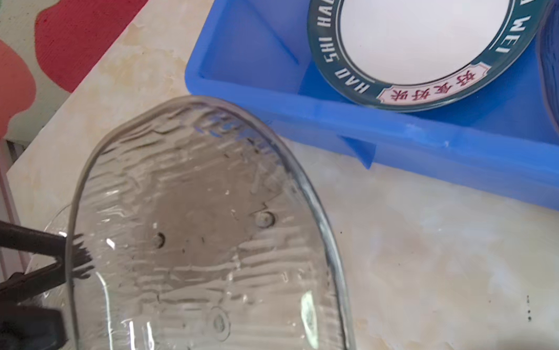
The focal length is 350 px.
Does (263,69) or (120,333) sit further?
(263,69)

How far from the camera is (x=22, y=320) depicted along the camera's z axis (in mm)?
153

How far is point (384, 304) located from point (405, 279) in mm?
22

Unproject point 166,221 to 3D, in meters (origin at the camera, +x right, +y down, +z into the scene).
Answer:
(-0.041, 0.017, 0.147)

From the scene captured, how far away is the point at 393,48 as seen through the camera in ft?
0.872

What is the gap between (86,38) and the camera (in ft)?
1.844

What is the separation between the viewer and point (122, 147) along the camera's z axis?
15.4 centimetres

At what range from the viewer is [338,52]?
284 millimetres

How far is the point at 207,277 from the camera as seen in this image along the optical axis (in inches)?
5.44

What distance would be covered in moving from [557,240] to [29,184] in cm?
56.7

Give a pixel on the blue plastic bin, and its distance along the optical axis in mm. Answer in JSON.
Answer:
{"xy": [449, 142], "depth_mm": 141}

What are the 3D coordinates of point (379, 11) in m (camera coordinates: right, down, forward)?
(0.082, -0.122, 0.282)

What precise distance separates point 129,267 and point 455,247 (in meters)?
0.184

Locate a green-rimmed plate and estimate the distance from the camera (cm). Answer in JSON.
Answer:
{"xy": [426, 6], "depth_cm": 26.3}

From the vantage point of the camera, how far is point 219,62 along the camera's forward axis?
0.821 feet

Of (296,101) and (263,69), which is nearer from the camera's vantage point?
(296,101)

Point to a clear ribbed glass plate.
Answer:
(203, 310)

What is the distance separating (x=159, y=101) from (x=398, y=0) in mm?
271

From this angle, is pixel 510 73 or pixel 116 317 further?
pixel 510 73

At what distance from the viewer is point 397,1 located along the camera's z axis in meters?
0.277
